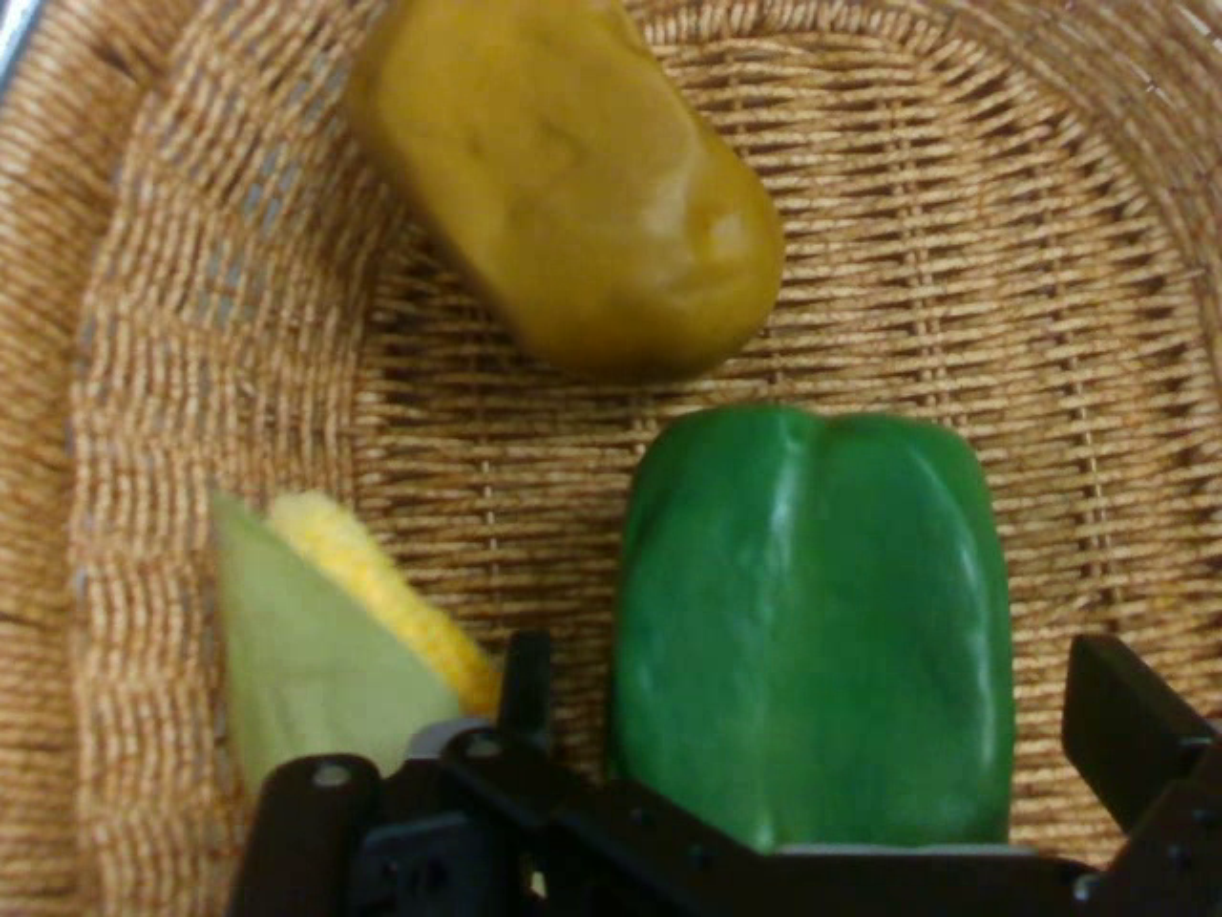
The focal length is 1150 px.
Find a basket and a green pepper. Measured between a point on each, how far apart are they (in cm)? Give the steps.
Basket: pixel (231, 314), depth ≈ 23.0 cm
Green pepper: pixel (812, 692), depth ≈ 16.9 cm
Offset in the image plane ≈ 12.2 cm
Depth offset = 23.0 - 16.9 = 6.1 cm
Total distance = sqrt(offset in the image plane^2 + depth offset^2) = sqrt(12.2^2 + 6.1^2) = 13.6 cm
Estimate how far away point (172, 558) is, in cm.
21.0
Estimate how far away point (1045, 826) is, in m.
0.22
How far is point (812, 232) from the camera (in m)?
0.24
